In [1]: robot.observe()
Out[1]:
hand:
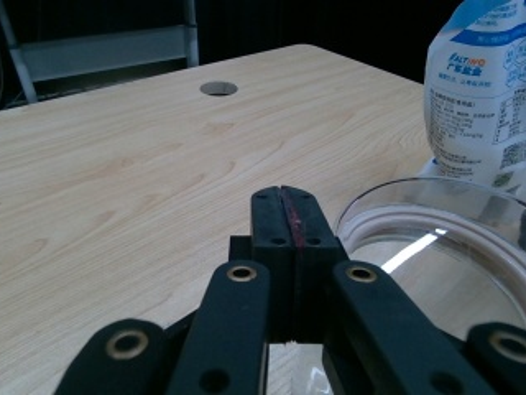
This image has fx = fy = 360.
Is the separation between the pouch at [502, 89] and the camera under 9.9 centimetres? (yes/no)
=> no
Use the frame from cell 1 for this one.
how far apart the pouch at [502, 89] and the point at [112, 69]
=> Straight-line distance, the pouch at [502, 89] to the point at [112, 69]: 157.8 centimetres.
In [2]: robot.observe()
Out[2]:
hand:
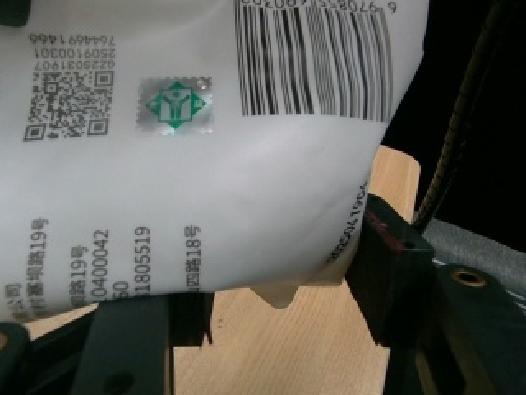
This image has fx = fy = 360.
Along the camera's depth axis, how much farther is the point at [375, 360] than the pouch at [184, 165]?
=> The difference in camera distance, the point at [375, 360] minus the pouch at [184, 165], is 13.4 centimetres.
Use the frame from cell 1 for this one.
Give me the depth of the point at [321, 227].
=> Along the camera's viewing axis, the point at [321, 227] is 8.9 centimetres out.
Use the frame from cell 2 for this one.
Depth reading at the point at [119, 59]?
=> From where the picture was taken, the point at [119, 59] is about 6.4 centimetres away.
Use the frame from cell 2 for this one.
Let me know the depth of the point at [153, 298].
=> The camera is separated from the point at [153, 298] by 6.0 centimetres.
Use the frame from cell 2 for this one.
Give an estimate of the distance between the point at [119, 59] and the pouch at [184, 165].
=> The distance from the point at [119, 59] to the pouch at [184, 165] is 2.4 centimetres.
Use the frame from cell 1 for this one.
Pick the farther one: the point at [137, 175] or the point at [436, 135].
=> Of the point at [137, 175] and the point at [436, 135], the more remote from the camera is the point at [137, 175].
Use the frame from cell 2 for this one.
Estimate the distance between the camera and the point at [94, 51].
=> Along the camera's viewing axis, the point at [94, 51] is 6.4 centimetres out.
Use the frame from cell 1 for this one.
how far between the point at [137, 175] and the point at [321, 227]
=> Taking depth into account, the point at [137, 175] and the point at [321, 227] are 25.2 centimetres apart.
